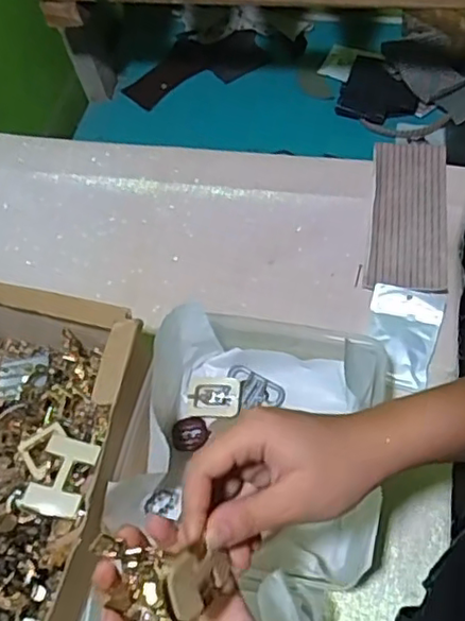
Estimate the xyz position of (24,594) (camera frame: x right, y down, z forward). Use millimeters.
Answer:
(-150, 206, 518)

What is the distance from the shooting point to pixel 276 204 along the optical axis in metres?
0.71

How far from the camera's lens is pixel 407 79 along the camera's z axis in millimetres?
956

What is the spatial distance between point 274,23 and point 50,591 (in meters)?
0.92

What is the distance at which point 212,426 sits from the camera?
59.9 centimetres

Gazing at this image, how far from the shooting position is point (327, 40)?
3.525 ft

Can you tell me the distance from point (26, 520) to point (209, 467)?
9.71 inches

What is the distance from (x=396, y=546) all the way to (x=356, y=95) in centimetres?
64.4

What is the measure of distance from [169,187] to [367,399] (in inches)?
13.73

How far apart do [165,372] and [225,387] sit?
0.06m

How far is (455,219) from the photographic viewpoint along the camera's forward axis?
68.5 cm

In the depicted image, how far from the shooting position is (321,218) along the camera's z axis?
700 millimetres

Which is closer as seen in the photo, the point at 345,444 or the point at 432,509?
the point at 345,444

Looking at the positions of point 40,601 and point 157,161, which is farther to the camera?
point 157,161

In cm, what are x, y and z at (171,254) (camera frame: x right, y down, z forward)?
(-6.5, -6.1, 70.6)

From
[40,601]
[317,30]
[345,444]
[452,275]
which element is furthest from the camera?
[317,30]

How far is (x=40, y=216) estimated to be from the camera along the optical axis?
754 mm

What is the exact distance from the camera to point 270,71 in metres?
1.02

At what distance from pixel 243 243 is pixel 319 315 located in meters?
0.12

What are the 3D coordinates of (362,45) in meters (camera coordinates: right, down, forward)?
(0.226, -0.463, 1.082)

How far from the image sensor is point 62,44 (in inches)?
37.76

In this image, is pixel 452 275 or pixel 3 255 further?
pixel 3 255

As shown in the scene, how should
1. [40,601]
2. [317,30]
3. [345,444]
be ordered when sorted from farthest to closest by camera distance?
[317,30], [40,601], [345,444]
